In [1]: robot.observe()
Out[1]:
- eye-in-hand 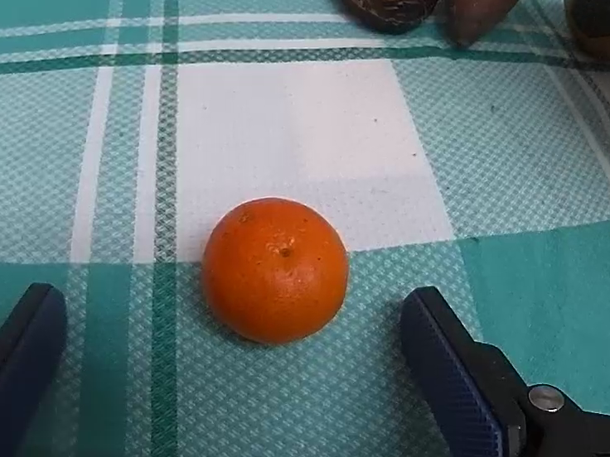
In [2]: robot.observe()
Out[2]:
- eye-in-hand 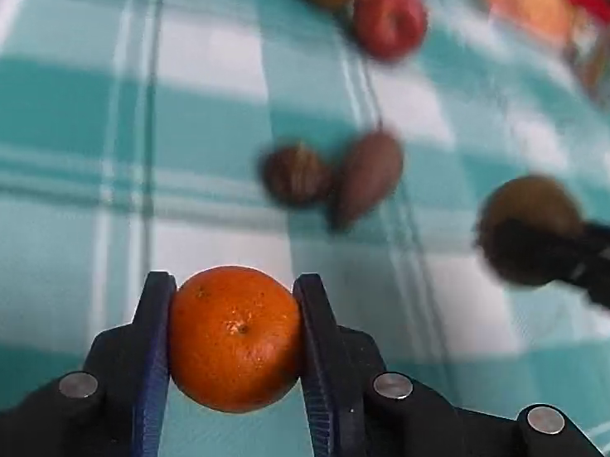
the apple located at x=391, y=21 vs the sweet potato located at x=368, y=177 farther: apple
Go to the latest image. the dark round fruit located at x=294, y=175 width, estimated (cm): 4.2
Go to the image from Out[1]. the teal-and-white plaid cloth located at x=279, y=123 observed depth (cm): 15.9
